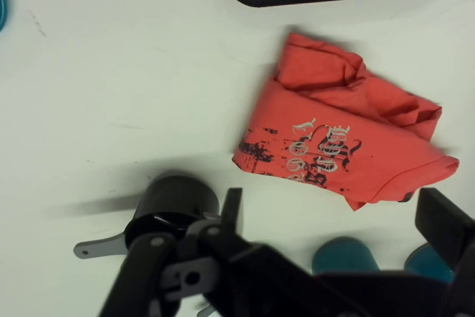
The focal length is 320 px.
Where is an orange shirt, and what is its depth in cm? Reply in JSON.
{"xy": [339, 134], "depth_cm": 38.7}
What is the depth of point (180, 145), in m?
0.425
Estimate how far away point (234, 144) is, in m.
0.433
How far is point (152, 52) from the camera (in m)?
0.357
